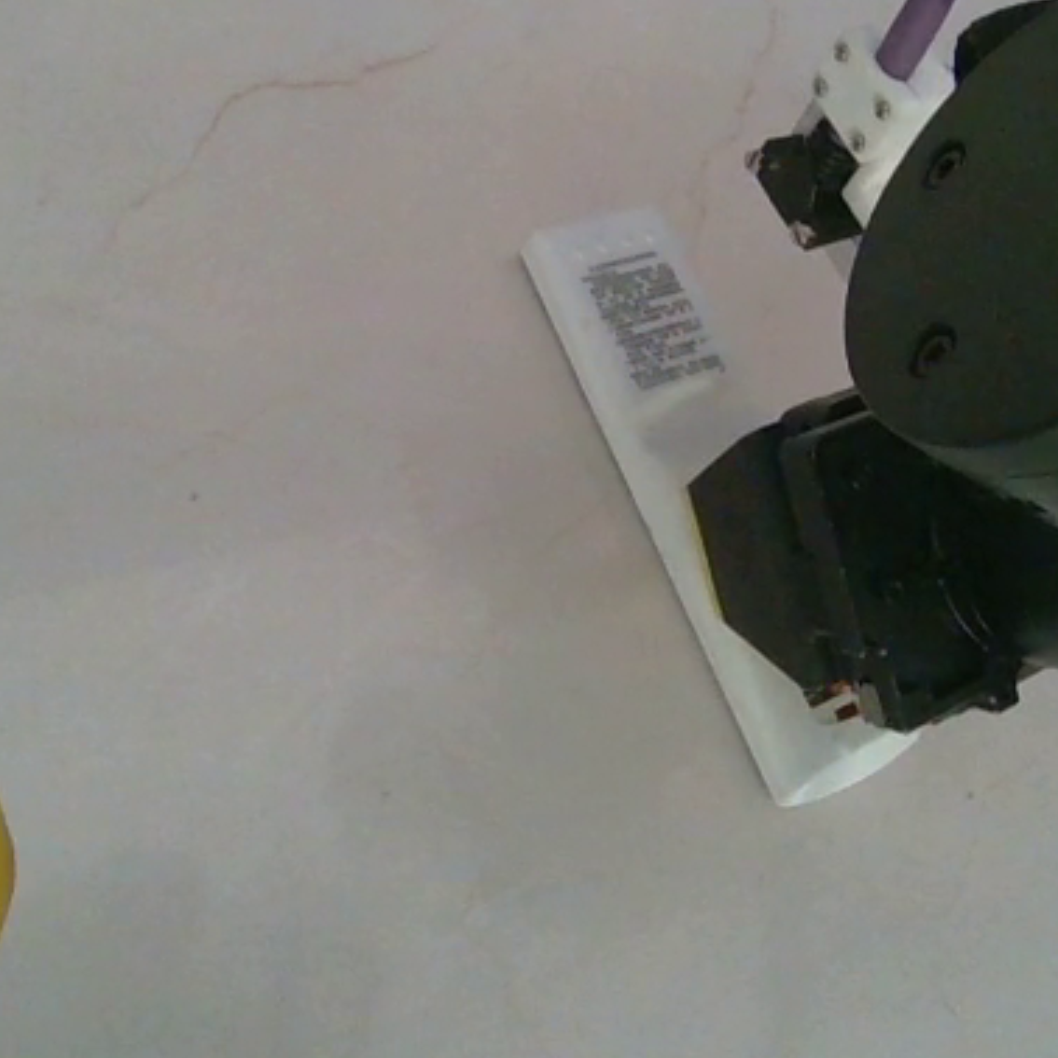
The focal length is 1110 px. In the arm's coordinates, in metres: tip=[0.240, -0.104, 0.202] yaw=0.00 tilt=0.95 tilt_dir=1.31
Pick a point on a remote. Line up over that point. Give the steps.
Remote: pixel (625, 334)
Where the gripper would land: (286, 906)
Offset right in the image ≈ 0.083 m
Offset up in the image ≈ 0.154 m
Image right, in the arm's axes = (cos(yaw), sin(yaw)) = (cos(0.00), sin(0.00)) = (1.000, 0.000)
Image up, in the arm's axes = (-sin(yaw), cos(yaw)) = (0.000, 1.000)
Move = offset right · image right + offset up · image up = 0.083 · (1.000, 0.000) + 0.154 · (0.000, 1.000) = (0.083, 0.154) m
Target = tip + move = (0.240, -0.104) + (0.083, 0.154) = (0.323, 0.050) m
Length of the move = √(0.083² + 0.154²) = 0.175 m
Lined up before moving (within 0.02 m)? 0.175 ≥ 0.02, so no
